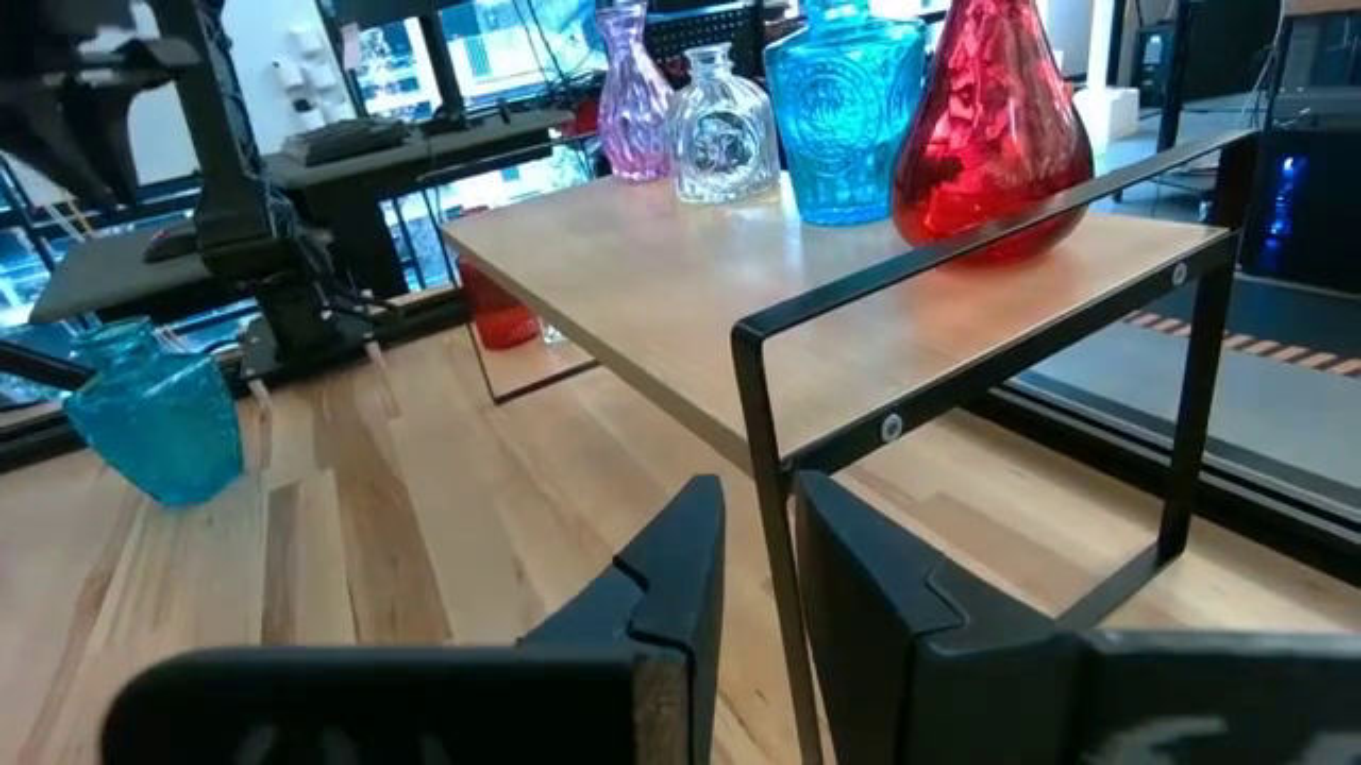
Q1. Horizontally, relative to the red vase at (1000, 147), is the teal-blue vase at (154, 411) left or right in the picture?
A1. left

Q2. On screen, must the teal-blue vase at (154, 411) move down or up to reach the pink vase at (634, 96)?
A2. up

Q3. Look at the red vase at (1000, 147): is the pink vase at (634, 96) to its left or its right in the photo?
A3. left

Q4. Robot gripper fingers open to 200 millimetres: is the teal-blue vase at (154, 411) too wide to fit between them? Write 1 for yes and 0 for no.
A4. 0

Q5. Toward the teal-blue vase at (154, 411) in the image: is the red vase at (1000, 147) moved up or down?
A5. down

